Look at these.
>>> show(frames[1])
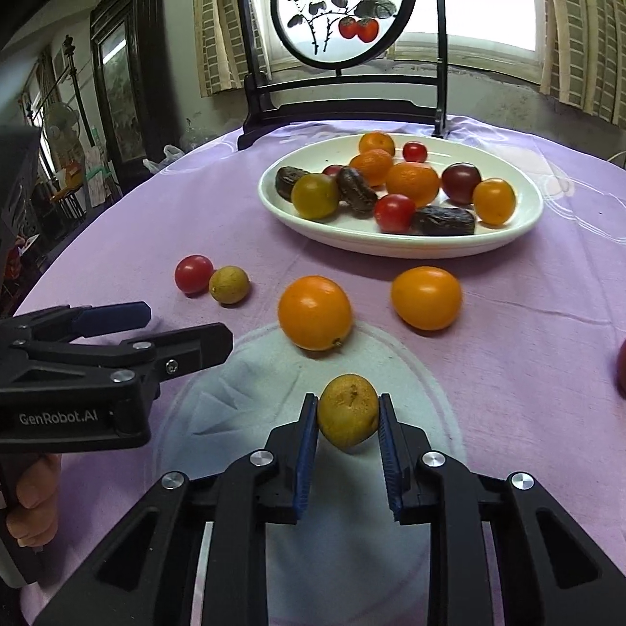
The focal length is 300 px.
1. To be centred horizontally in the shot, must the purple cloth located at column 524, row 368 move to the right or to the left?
left
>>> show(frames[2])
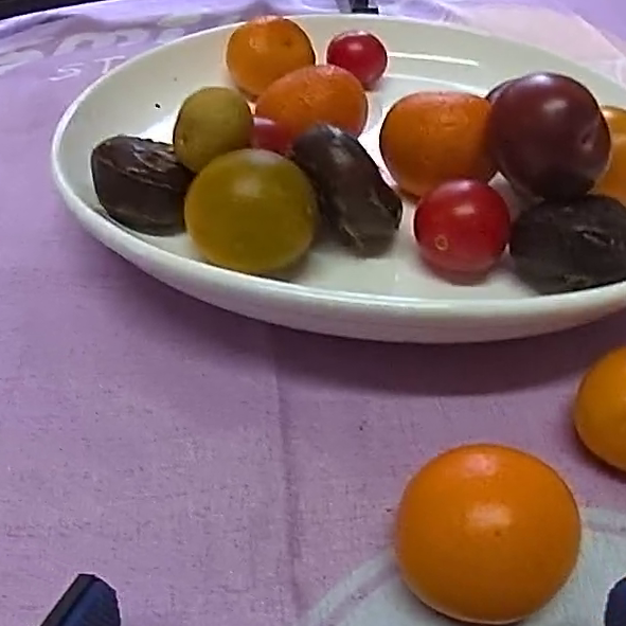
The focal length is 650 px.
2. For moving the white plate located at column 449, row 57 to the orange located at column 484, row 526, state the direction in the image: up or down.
down
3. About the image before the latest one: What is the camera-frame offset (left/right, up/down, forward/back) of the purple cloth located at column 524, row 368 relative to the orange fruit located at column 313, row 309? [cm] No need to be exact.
right by 11; down by 3; back by 0
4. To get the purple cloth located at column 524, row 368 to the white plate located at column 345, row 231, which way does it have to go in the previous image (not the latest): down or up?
up
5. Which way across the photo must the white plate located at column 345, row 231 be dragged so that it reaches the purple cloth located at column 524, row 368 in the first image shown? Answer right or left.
right
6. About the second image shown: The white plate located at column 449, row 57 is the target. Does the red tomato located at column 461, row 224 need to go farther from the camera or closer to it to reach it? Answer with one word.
farther
